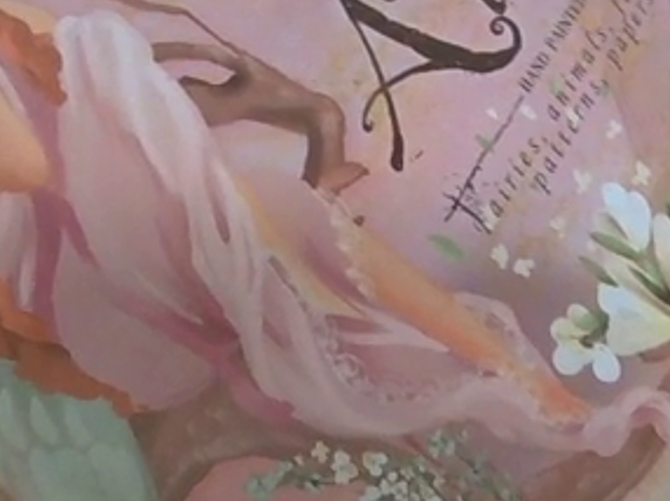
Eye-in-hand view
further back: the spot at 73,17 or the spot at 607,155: The spot at 607,155
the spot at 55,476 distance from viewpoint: 10.3 centimeters
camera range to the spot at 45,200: 11.4 centimeters
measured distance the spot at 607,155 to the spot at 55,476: 9.8 centimeters
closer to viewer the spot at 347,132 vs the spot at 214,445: The spot at 214,445
